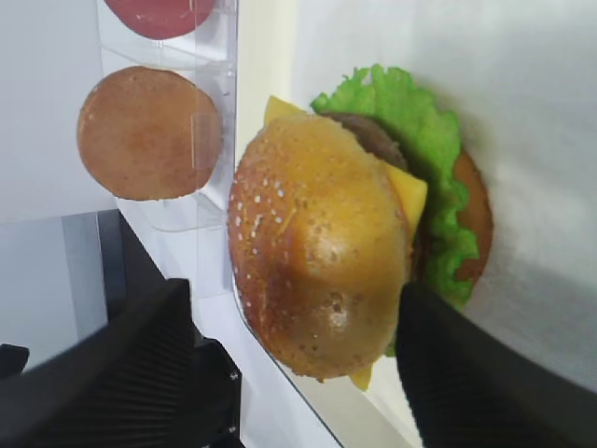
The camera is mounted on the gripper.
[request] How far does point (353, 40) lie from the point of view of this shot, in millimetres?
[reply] It's 206 millimetres away.
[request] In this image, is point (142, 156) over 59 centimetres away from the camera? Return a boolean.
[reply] false
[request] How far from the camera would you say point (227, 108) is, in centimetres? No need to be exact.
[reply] 32 centimetres.
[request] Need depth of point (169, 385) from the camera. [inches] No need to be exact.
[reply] Its depth is about 4 inches.
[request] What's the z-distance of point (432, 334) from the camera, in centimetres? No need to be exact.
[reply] The camera is 10 centimetres from point (432, 334).
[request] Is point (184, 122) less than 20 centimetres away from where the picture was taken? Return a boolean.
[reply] false
